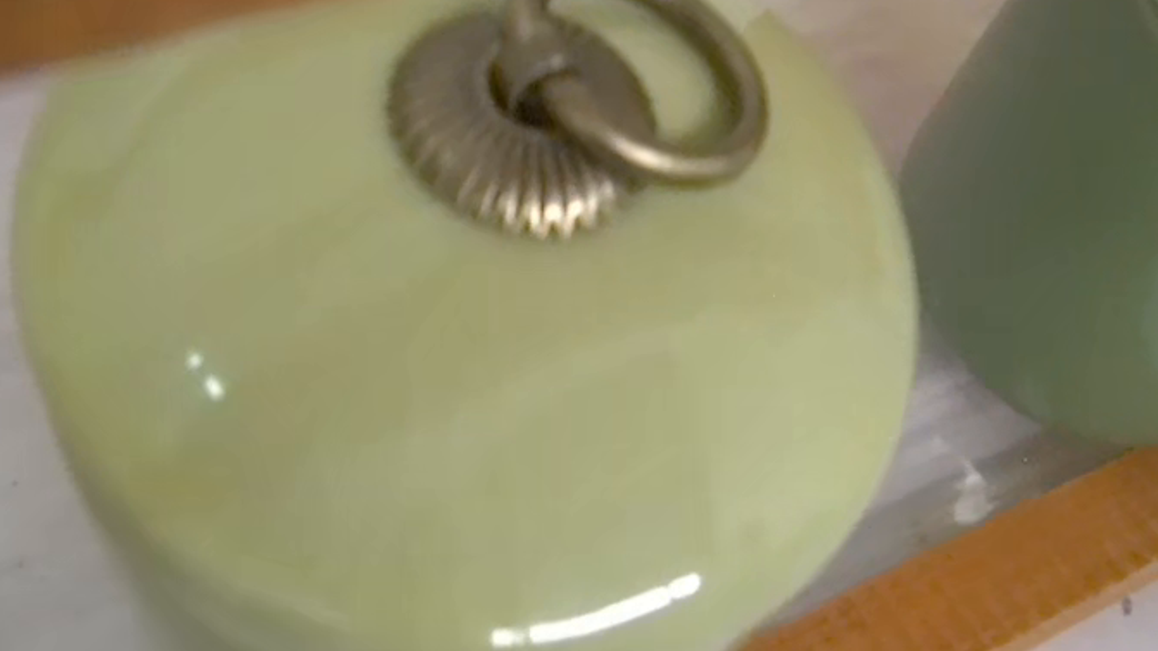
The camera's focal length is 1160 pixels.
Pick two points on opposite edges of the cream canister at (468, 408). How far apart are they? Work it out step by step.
Real span ~ 7.1 cm
Opposite edges: (99, 518), (912, 278)
Span in pixels = sqrt((912 - 99)**2 + (518 - 278)**2) = 848 px
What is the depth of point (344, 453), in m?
0.086
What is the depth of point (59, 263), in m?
0.090
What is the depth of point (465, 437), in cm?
8.6
